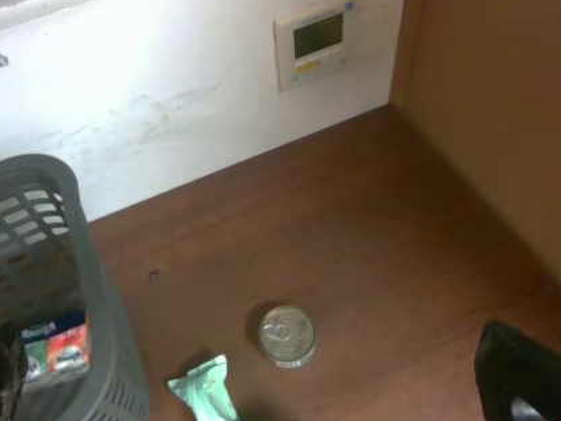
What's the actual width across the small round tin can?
7.3 cm

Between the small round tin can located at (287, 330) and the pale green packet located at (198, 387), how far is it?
13.3 cm

